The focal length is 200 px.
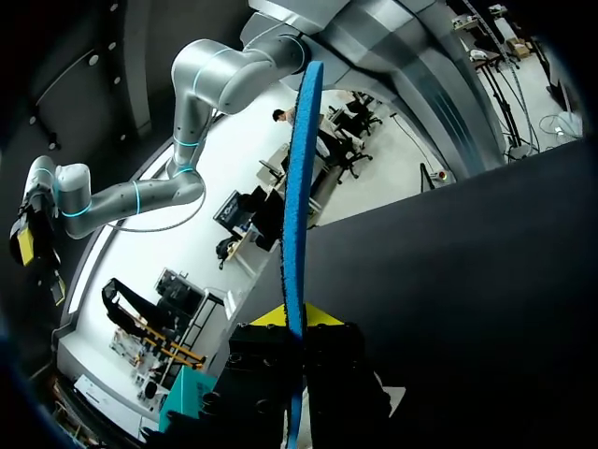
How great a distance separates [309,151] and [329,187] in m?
3.492

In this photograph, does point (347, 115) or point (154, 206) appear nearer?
point (154, 206)

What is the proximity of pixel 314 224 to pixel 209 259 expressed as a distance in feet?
5.523

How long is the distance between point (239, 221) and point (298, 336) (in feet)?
10.108

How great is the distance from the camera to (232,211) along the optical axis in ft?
9.829

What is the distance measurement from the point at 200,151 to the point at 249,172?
3.011 meters

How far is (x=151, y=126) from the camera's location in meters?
2.114

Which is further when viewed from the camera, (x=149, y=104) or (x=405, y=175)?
(x=149, y=104)

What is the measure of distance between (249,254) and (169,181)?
2.265m

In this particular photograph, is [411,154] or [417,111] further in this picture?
[411,154]

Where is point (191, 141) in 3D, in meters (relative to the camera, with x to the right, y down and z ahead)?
(-0.267, -0.220, 0.409)

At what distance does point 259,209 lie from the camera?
6.346 ft

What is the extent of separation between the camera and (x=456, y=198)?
25.8cm

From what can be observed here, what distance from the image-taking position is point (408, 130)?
86.70 inches

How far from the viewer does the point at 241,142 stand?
3344mm

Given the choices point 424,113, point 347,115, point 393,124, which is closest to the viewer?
point 424,113

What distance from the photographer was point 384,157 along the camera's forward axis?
235.8cm

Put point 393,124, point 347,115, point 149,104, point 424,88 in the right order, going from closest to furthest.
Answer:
point 424,88, point 149,104, point 393,124, point 347,115

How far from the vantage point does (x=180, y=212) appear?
2699 millimetres

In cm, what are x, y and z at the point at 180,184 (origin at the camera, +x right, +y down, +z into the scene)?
(-35.8, -13.7, 52.1)

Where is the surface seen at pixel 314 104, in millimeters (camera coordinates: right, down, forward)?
(6, -44, 59)

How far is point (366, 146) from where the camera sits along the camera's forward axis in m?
3.176

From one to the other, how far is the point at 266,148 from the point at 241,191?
1.051 meters
